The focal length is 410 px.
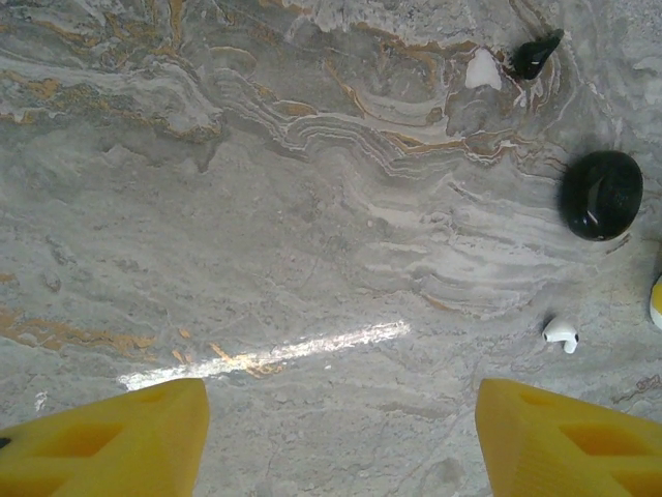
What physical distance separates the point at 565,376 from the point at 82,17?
0.987ft

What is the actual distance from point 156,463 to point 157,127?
11.0 cm

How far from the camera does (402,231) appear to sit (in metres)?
0.187

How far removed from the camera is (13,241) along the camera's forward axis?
129 millimetres

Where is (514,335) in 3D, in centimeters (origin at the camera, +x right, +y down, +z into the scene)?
(10.1, 4.9, 22.9)

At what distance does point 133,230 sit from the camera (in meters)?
0.143

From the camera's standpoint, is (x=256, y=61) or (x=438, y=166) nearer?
(x=256, y=61)

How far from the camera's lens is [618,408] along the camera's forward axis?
28.6 cm

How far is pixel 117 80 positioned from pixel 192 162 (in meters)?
0.034

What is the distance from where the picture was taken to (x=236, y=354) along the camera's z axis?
0.546 ft

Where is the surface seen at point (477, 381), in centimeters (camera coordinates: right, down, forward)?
(7.9, 7.4, 22.5)

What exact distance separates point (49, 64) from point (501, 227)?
200 mm

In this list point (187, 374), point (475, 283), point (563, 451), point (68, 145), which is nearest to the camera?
point (563, 451)

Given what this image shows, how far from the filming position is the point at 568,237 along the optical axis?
9.12 inches

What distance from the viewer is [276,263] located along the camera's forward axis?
0.544 ft

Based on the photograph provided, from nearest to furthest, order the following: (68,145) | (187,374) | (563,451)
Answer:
(563,451), (68,145), (187,374)

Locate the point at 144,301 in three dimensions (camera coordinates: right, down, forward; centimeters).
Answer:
(-7.1, 1.9, 14.9)

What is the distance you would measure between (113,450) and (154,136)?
0.109m

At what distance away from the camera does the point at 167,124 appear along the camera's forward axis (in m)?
0.141

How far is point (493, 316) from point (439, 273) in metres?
0.047

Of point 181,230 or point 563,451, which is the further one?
point 181,230

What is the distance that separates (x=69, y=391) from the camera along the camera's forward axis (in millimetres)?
144
